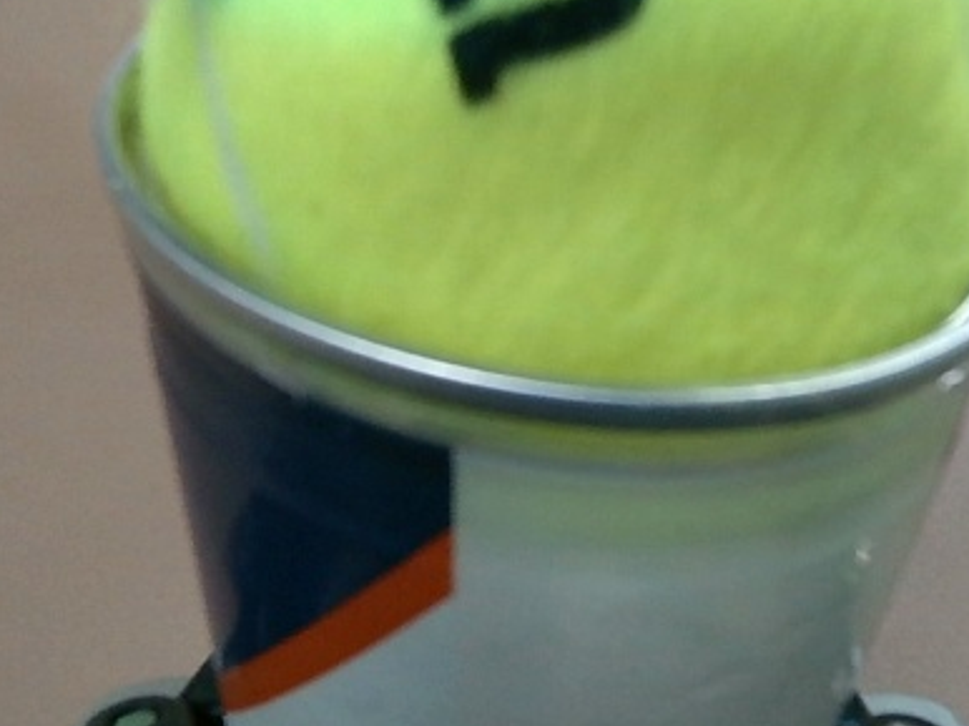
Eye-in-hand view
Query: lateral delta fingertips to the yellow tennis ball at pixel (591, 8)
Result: right: 1.0 centimeters
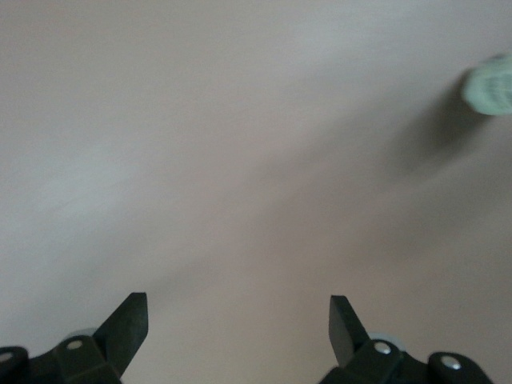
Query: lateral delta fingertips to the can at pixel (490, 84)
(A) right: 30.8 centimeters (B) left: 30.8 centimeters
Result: (A) right: 30.8 centimeters
